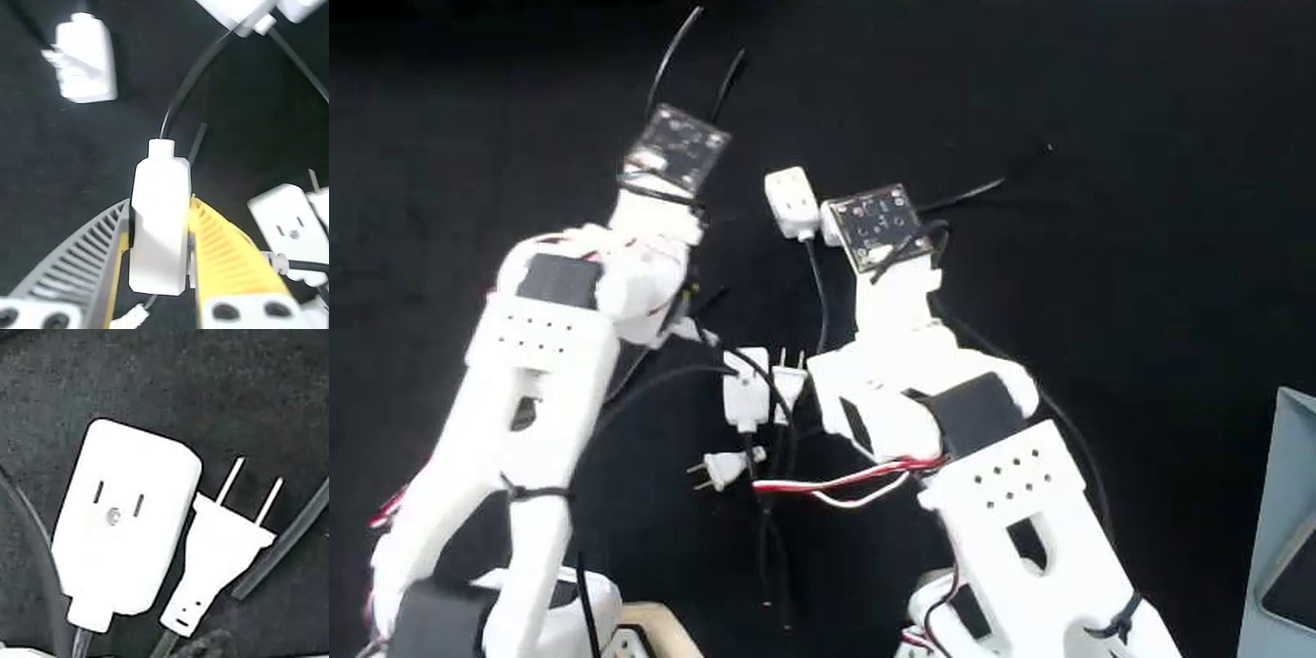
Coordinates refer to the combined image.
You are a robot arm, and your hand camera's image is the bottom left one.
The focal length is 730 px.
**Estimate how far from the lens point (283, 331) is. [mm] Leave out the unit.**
215

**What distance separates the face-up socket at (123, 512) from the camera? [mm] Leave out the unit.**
203

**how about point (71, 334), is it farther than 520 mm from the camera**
No

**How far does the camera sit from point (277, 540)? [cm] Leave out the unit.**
20.6

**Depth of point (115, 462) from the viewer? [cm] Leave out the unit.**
20.5

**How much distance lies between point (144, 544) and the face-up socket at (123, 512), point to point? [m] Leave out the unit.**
0.010

